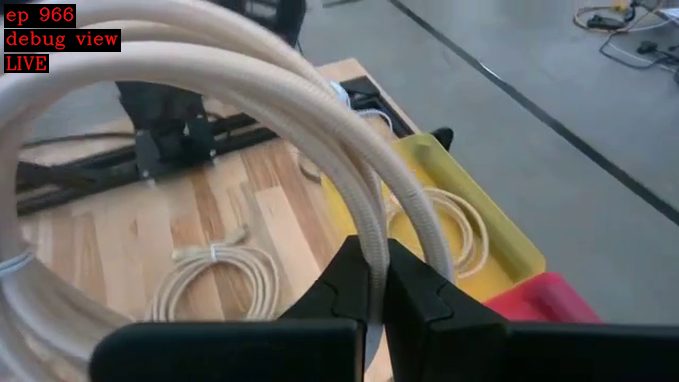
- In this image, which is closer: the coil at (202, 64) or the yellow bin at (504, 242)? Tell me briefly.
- The coil is closer to the camera.
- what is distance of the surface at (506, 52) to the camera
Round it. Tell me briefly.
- It's roughly 240 cm from the lens.
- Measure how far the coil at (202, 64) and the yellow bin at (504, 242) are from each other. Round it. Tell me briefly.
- ~44 cm
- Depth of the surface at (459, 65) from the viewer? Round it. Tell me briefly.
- Maybe 229 cm.
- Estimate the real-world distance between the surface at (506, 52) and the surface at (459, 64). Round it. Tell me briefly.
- I get 39 cm.
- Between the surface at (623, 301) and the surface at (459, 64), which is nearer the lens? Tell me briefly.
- Going with the surface at (623, 301).
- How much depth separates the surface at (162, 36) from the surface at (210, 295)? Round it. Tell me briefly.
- The surface at (210, 295) is 36 cm farther back.
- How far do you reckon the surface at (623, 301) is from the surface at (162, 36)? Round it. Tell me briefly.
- I get 169 cm.
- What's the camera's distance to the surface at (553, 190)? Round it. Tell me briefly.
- I'd estimate 163 cm.
